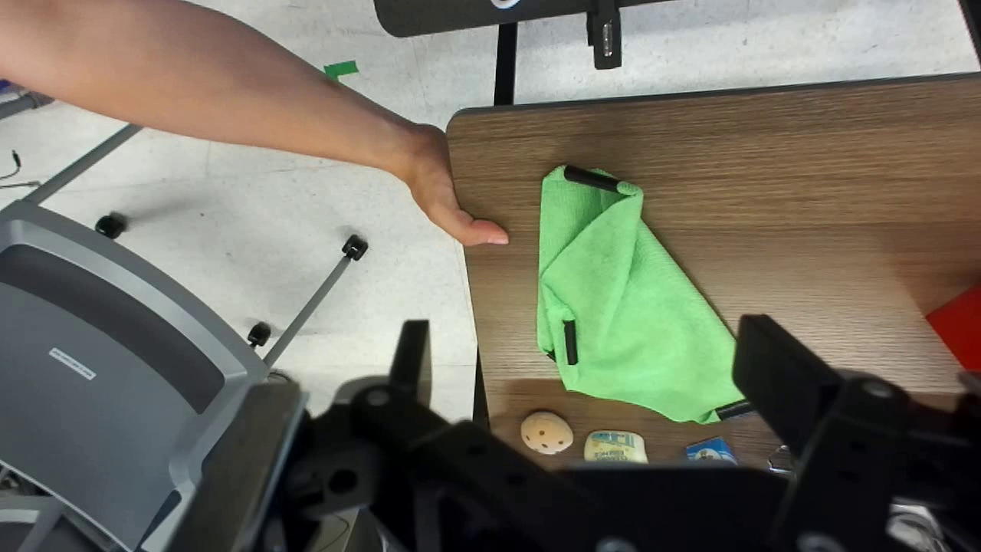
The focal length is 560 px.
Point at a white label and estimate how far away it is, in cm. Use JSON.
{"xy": [56, 353], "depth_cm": 89.2}
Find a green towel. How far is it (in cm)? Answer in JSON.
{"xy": [655, 343], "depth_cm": 53.3}
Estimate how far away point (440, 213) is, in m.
0.488
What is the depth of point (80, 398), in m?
0.890
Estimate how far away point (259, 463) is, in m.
0.093
